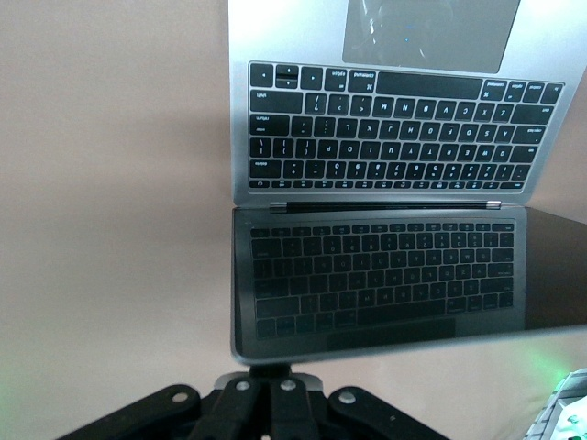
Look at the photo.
Is it the point at x=541, y=416 or the point at x=60, y=401 that's closer to the camera?
A: the point at x=60, y=401
B: the point at x=541, y=416
A
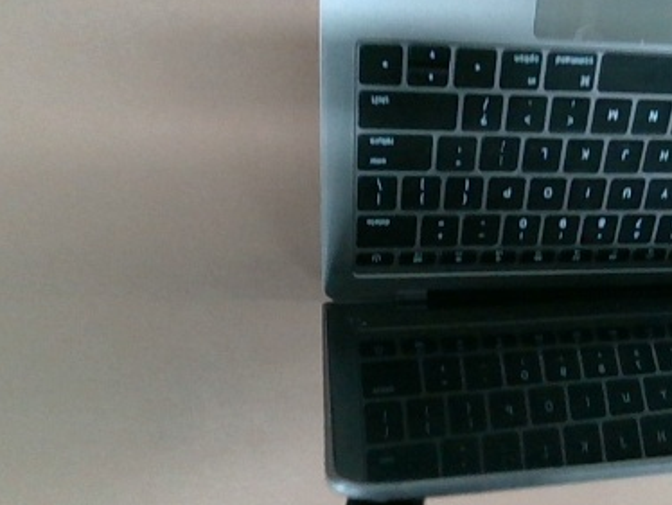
Is it the point at x=408, y=421 or the point at x=169, y=453 that's closer to the camera?
A: the point at x=408, y=421
B: the point at x=169, y=453
A
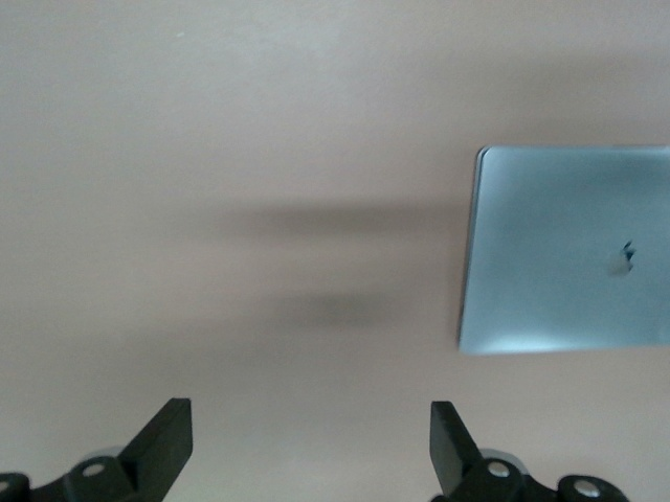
Is it the point at x=175, y=362 or the point at x=130, y=65 that's closer to the camera?
A: the point at x=130, y=65
B: the point at x=175, y=362
A
